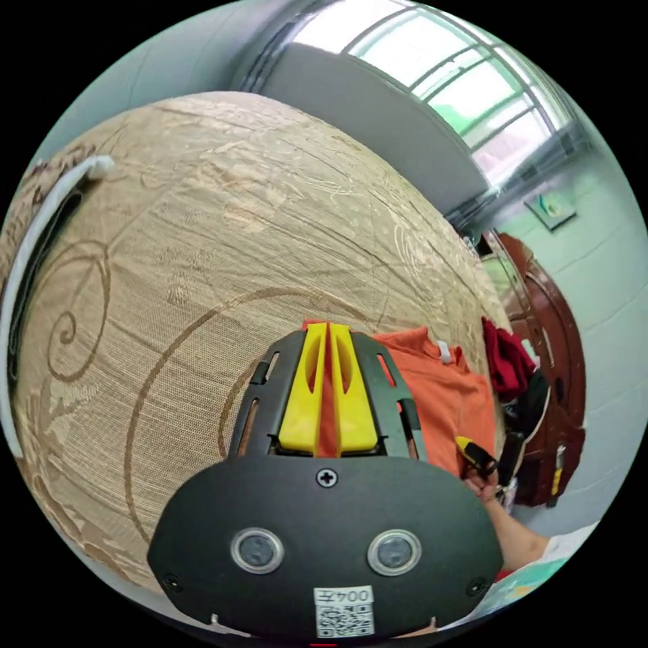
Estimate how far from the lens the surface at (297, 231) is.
287 millimeters
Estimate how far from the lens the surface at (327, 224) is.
337 millimeters
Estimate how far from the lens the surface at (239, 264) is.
214 millimeters
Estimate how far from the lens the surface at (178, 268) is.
168 millimeters
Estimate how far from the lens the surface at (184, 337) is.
155 millimeters
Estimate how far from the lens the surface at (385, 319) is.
316 millimeters
